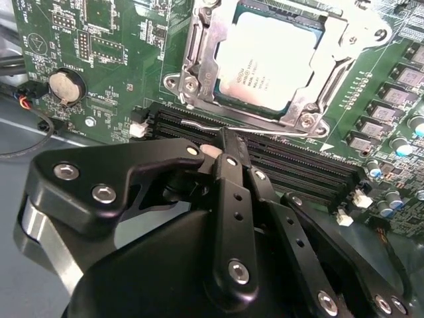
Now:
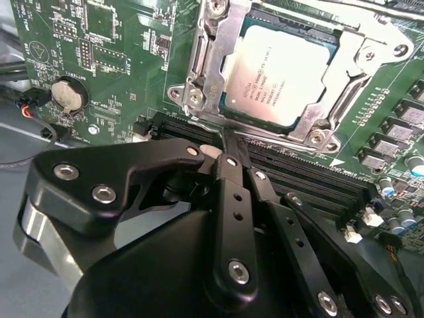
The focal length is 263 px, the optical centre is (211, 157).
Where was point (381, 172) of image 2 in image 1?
[368, 155]
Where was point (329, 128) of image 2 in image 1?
[318, 111]
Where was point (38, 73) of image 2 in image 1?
[35, 65]
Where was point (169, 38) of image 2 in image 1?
[166, 27]
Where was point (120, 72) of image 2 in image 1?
[118, 63]
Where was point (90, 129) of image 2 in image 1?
[87, 121]
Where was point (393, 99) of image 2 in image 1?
[376, 82]
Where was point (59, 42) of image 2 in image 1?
[58, 33]
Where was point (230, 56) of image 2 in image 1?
[224, 43]
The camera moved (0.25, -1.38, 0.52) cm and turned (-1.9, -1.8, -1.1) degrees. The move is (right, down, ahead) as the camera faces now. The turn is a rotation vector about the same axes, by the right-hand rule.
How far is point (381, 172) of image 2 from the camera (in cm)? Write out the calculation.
Same point in image 1: (368, 155)
Lens distortion: small
Corrected for the turn = (368, 155) rotated by (1.9, 1.8, 1.1) degrees = (380, 149)
Disparity in y = 149 - 172 = -23 px
Pixels from centre = 149 - 157 = -8 px
Depth = (focal length · move down - pixels from centre · move ahead) / disparity = (263 · (-1.38) - (-8) · 0.52) / (-23) = (-362.94 - (-4.16)) / (-23) = -358.78 / (-23) = 15.6 cm
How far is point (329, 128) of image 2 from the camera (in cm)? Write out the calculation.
Same point in image 1: (318, 111)
Lens distortion: small
Corrected for the turn = (318, 111) rotated by (1.9, 1.8, 1.1) degrees = (329, 103)
Disparity in y = 103 - 128 = -25 px
Pixels from centre = 103 - 157 = -54 px
Depth = (focal length · move down - pixels from centre · move ahead) / disparity = (263 · (-1.38) - (-54) · 0.52) / (-25) = (-362.94 - (-28.08)) / (-25) = -334.86 / (-25) = 13.4 cm
